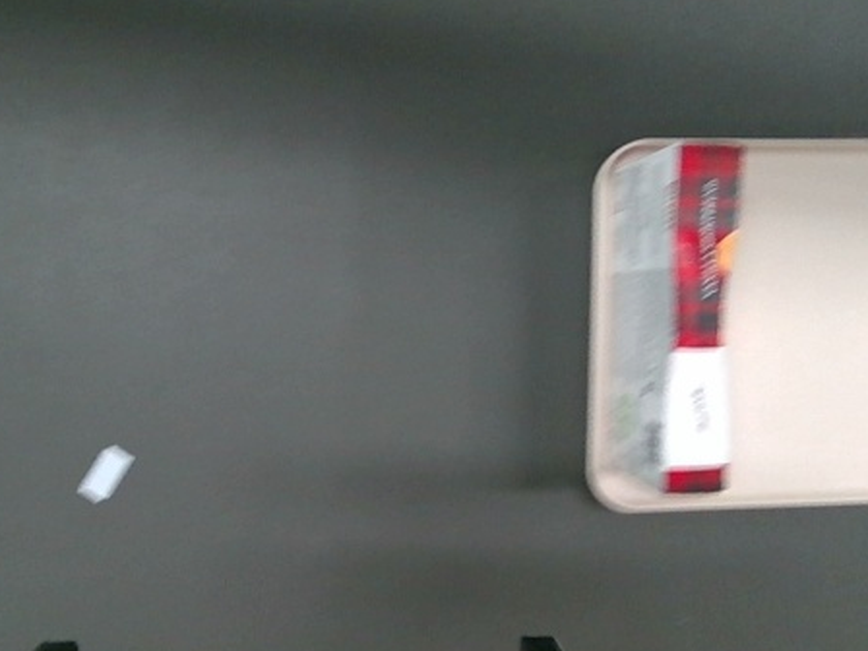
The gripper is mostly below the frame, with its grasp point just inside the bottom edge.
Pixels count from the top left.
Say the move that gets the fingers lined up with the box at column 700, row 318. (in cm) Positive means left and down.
-22.3, -5.5
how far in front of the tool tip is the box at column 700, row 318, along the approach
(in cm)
29.7
